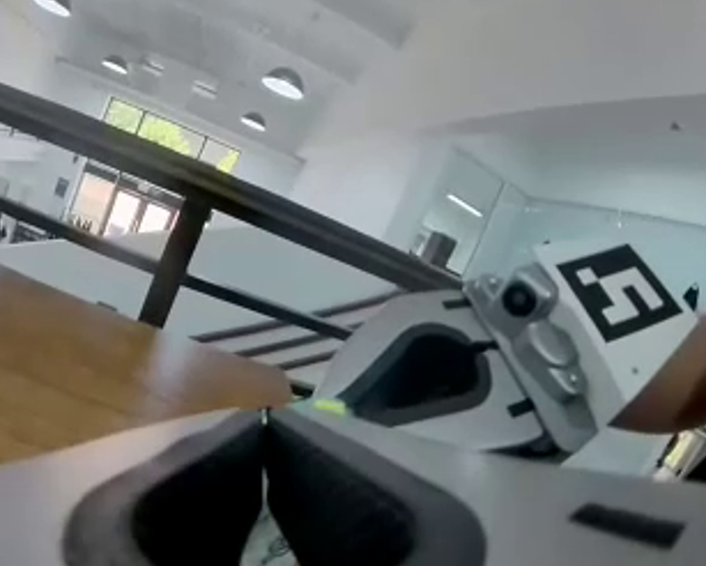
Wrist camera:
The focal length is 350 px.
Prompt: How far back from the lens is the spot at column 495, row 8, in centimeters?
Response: About 266.9 cm

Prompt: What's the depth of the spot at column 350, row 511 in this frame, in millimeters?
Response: About 84 mm

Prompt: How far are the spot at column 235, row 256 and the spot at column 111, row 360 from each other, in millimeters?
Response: About 1676 mm

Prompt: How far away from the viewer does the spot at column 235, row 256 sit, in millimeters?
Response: About 1989 mm

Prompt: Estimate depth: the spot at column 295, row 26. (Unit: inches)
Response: About 154.3 in

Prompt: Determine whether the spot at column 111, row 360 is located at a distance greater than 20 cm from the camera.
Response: Yes

